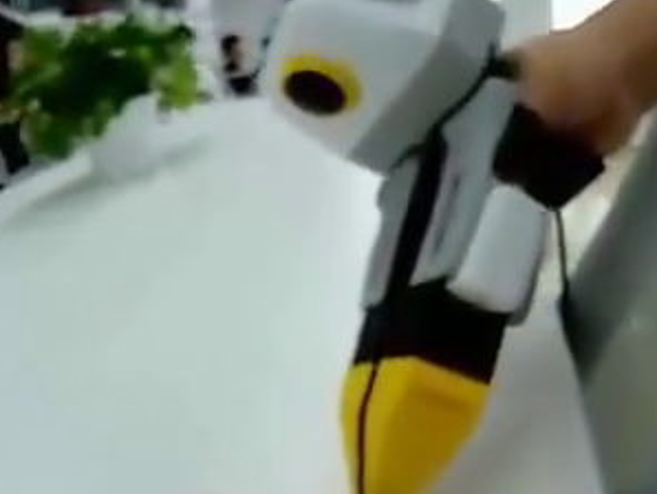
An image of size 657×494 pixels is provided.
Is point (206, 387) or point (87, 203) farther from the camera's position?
point (87, 203)

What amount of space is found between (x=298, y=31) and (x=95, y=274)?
32.5 cm

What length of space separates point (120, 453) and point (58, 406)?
0.07 metres

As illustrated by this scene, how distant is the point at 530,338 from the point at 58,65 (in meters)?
0.74

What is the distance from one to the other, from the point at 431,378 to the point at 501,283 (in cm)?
3.0

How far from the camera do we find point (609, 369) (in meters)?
0.21

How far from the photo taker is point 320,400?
0.21m

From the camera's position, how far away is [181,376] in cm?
23.8

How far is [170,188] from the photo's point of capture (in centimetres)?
60.7

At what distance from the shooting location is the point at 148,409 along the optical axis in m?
0.21

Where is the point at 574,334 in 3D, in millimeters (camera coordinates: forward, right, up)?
(246, 145, -47)

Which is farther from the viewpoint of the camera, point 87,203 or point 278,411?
point 87,203

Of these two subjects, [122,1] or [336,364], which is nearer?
[336,364]

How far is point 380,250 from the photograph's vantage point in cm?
17.8

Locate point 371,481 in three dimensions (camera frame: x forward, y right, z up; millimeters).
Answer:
(117, 12, -64)

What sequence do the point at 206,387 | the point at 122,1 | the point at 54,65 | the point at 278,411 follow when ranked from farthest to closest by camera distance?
the point at 122,1, the point at 54,65, the point at 206,387, the point at 278,411

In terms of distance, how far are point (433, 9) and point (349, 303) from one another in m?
0.19

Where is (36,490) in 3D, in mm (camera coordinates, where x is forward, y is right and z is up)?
(168, -141, -107)

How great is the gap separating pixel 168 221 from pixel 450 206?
400 millimetres

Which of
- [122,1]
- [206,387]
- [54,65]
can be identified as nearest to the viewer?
[206,387]

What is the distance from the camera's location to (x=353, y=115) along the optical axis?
158 millimetres

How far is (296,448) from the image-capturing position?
18.2cm

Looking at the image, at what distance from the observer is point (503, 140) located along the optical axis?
12.4 centimetres
